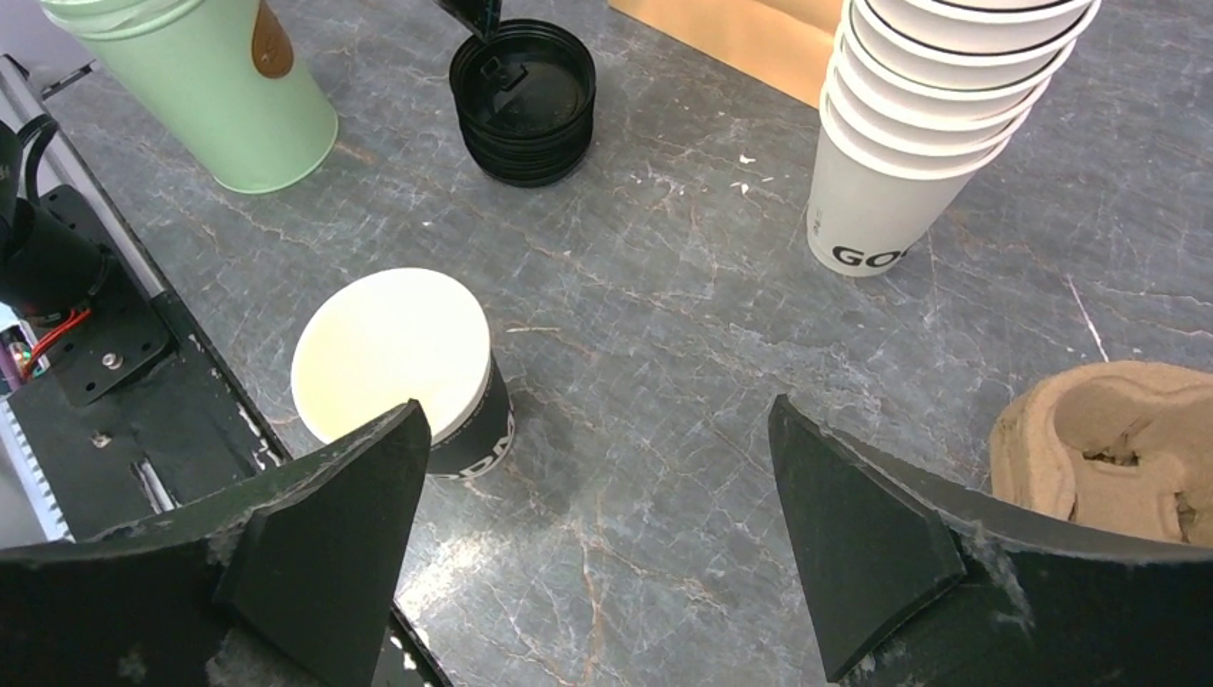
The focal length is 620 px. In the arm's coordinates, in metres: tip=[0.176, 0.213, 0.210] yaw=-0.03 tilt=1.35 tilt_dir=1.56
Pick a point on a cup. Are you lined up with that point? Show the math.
Cup: pixel (394, 347)
Spot straight below the gripper: (639, 544)
Offset right in the image ≈ -0.104 m
Offset up in the image ≈ 0.073 m
Image right, in the arm's axes = (cos(yaw), sin(yaw)) = (cos(-0.03), sin(-0.03)) = (1.000, -0.030)
Image up, in the arm's axes = (-sin(yaw), cos(yaw)) = (0.030, 1.000)
Move = offset right × image right + offset up × image up = -0.104 × (1.000, -0.030) + 0.073 × (0.030, 1.000) = (-0.102, 0.076) m
New position = tip + move = (0.176, 0.213) + (-0.102, 0.076) = (0.074, 0.289) m
Distance to move = √((-0.102)² + 0.076²) = 0.127 m
Lined up (within 0.02 m)? 0.127 ≥ 0.02, so no
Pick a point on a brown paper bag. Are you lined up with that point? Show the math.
Brown paper bag: pixel (768, 36)
Spot straight below the gripper: (639, 544)
Offset right in the image ≈ 0.101 m
Offset up in the image ≈ 0.330 m
Image right, in the arm's axes = (cos(yaw), sin(yaw)) = (cos(-0.03), sin(-0.03)) = (1.000, -0.030)
Image up, in the arm's axes = (-sin(yaw), cos(yaw)) = (0.030, 1.000)
Move = offset right × image right + offset up × image up = 0.101 × (1.000, -0.030) + 0.330 × (0.030, 1.000) = (0.111, 0.327) m
New position = tip + move = (0.176, 0.213) + (0.111, 0.327) = (0.287, 0.540) m
Distance to move = √(0.111² + 0.327²) = 0.345 m
Lined up (within 0.02 m)? 0.345 ≥ 0.02, so no
